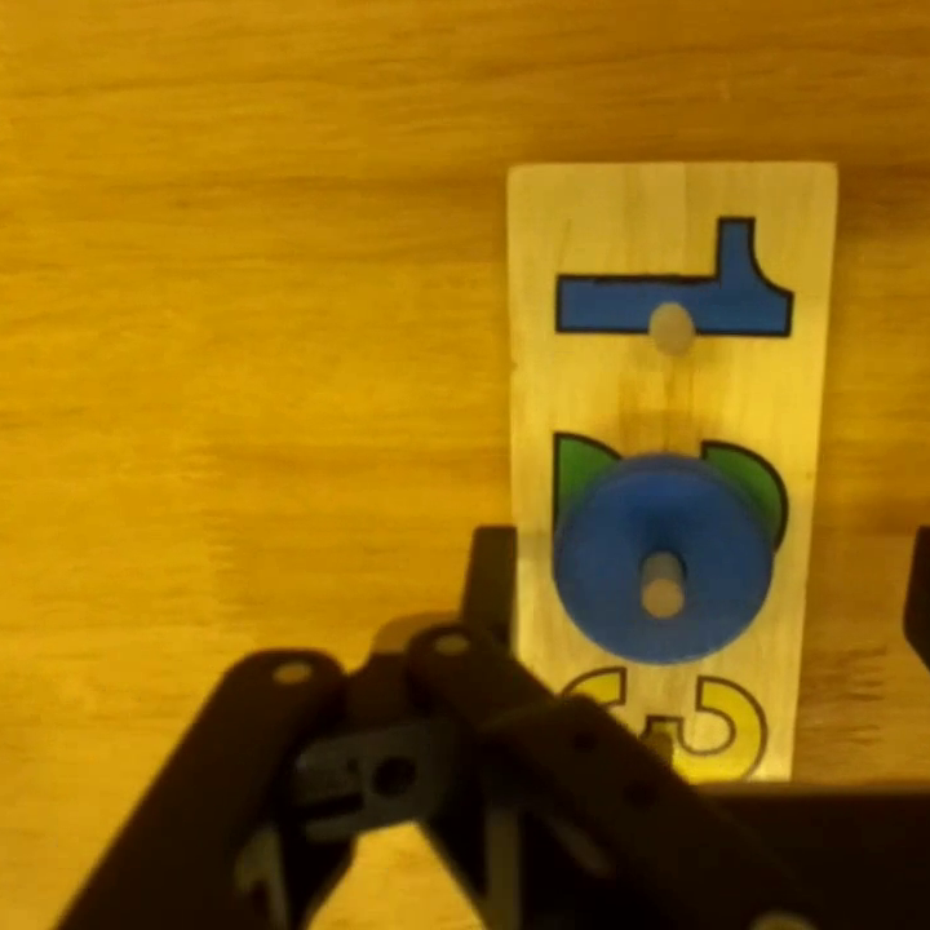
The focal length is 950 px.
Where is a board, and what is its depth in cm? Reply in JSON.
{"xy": [665, 253], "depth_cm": 16.3}
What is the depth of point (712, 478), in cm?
16.1
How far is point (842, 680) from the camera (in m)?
0.19
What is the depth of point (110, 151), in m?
0.17
